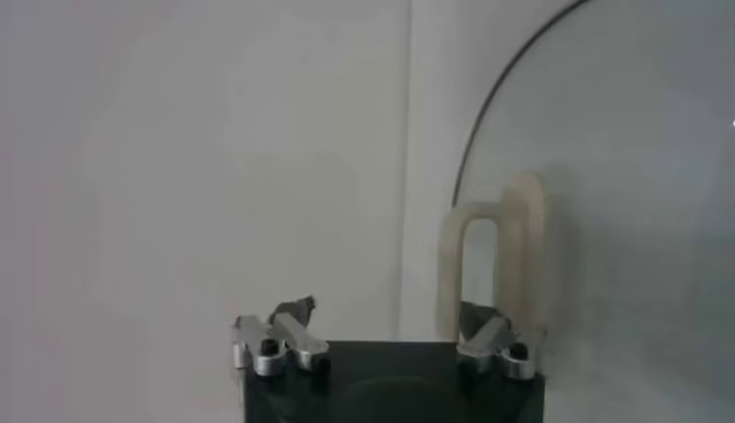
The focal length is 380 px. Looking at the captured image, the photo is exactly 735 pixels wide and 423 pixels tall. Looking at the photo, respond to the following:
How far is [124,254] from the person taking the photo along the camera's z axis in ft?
1.523

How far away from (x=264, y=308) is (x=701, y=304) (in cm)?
44.9

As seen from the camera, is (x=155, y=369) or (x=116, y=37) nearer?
(x=116, y=37)

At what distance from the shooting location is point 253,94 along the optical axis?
46.5 cm

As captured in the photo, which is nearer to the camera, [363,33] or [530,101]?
[530,101]

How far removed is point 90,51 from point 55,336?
348mm

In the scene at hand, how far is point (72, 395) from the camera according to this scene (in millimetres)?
472

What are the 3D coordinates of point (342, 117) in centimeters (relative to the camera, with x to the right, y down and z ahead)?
(-3.4, -12.1, 48.1)

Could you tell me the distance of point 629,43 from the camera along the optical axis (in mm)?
161

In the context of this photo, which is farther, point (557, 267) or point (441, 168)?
point (441, 168)

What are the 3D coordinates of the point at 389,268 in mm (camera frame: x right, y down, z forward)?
(28, 74, 507)

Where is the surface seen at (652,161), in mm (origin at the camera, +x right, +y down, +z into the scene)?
(115, -21, 152)

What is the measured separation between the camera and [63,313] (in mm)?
462

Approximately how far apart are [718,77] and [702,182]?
36mm

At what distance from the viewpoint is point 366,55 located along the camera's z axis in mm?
477

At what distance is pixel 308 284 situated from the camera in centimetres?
49.6

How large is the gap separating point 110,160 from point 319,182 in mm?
252

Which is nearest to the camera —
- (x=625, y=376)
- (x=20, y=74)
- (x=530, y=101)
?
(x=625, y=376)

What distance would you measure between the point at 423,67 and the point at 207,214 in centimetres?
31.4

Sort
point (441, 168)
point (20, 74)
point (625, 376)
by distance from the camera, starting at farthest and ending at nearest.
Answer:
point (20, 74), point (441, 168), point (625, 376)

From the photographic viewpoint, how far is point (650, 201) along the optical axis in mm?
153

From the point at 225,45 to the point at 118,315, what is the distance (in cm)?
36.0

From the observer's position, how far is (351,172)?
48.9 cm
